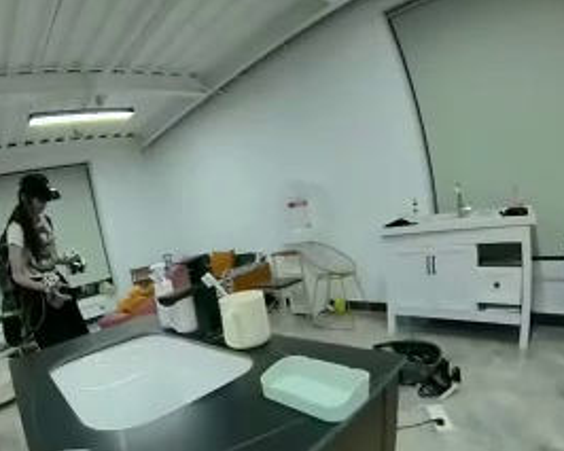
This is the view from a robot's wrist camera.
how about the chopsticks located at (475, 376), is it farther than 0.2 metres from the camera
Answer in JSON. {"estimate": null}
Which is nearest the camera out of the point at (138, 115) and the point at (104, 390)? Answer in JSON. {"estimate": "point at (104, 390)"}
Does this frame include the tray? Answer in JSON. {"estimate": true}
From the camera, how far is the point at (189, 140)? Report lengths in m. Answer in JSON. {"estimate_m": 4.46}
